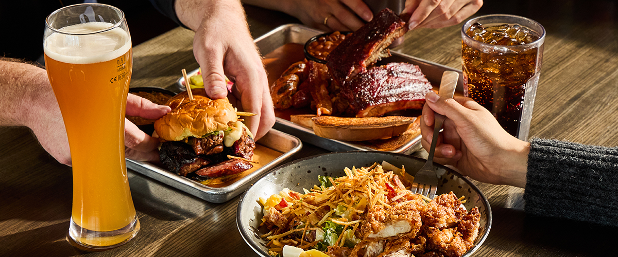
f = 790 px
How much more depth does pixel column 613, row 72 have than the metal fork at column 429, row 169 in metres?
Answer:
0.277
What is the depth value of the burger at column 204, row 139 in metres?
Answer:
0.884
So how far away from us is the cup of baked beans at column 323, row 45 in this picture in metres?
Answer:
1.161
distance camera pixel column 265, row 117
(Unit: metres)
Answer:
0.962
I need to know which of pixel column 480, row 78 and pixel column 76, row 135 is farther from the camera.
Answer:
pixel column 480, row 78
